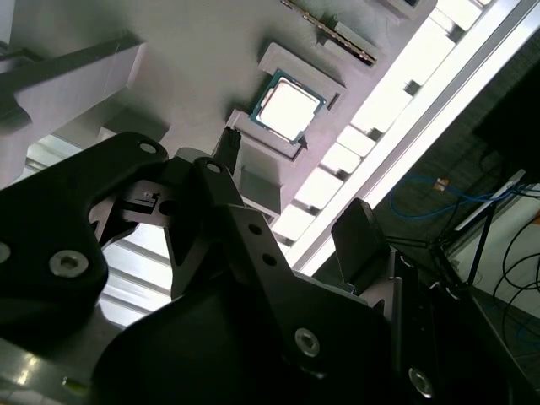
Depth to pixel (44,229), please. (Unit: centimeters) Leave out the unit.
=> 6.6
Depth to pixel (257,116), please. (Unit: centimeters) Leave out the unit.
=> 22.1
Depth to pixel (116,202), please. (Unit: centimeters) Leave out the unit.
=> 9.8
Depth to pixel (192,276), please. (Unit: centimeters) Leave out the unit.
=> 9.9
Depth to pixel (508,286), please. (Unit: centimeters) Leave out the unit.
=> 133.5
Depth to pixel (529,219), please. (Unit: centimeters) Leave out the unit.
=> 114.9
